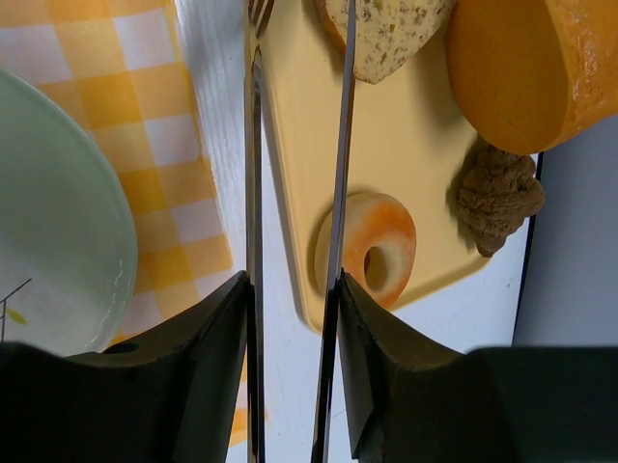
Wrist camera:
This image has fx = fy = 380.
- How should I move, left or right, to get my gripper in line with the donut?
- right
- Should the hand be moved left or right to match up with the yellow tray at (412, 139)?
- right
- Are my fingertips within 7.3cm of the bread at (393, 28)? Yes or no?
- no
- Report the distance the donut lies ahead of the fingertips along the gripper's heading.
- approximately 8.6cm
